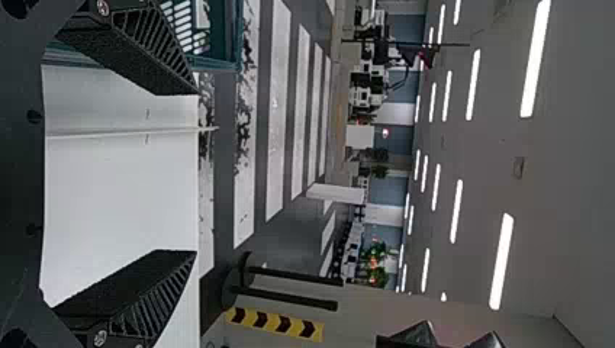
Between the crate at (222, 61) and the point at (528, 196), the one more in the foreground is the crate at (222, 61).
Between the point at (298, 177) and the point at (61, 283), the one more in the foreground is the point at (61, 283).
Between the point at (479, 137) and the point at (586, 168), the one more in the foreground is the point at (586, 168).
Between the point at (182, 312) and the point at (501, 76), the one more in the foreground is the point at (182, 312).
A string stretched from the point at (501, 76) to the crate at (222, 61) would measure 5.16 metres.
